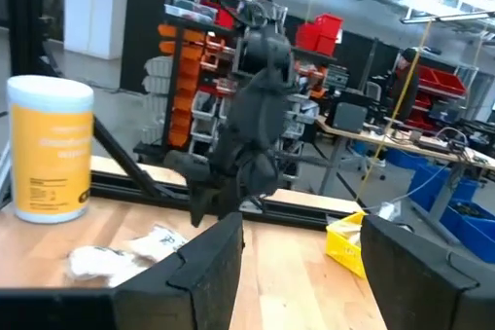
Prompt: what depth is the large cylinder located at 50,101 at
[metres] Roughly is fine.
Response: 0.44

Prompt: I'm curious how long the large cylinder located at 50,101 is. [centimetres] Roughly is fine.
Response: 23

